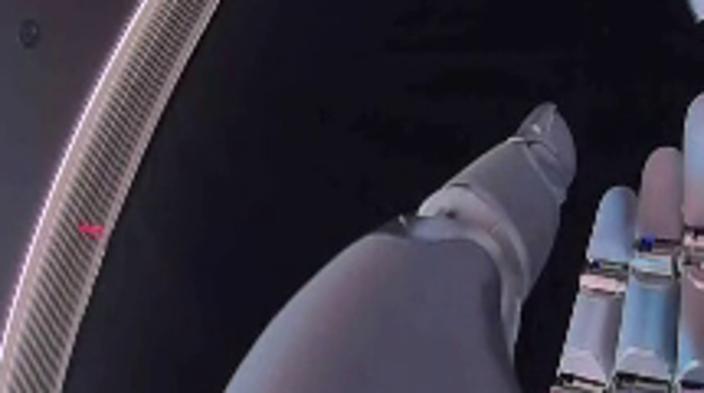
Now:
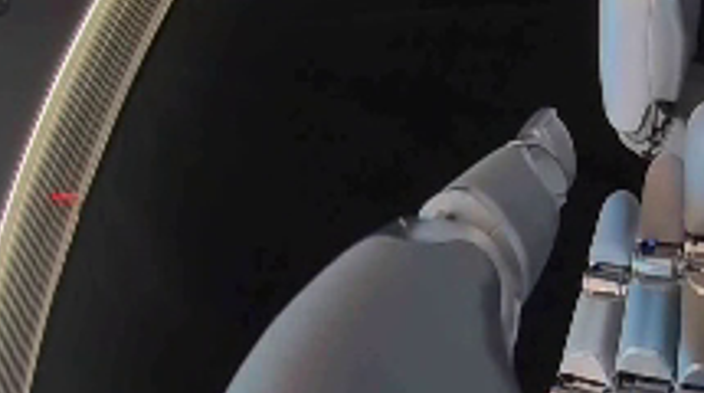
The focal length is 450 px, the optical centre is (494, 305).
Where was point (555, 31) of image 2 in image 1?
[583, 77]
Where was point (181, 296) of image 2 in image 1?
[208, 335]
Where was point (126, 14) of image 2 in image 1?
[153, 49]
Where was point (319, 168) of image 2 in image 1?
[347, 213]
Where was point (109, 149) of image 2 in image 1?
[136, 182]
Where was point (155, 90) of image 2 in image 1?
[182, 126]
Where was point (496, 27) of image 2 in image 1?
[524, 74]
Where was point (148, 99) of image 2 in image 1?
[175, 135]
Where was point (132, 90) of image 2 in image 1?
[159, 124]
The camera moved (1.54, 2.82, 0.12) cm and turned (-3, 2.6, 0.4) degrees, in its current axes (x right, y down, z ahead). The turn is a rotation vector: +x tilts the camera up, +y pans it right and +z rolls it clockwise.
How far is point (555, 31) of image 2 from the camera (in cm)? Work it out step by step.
Same point in image 1: (583, 77)
Lens distortion: too large to triangulate
Estimated depth ~ 79.9 cm
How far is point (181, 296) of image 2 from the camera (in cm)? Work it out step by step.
Same point in image 1: (208, 335)
Lens distortion: too large to triangulate
Estimated depth ~ 86.2 cm
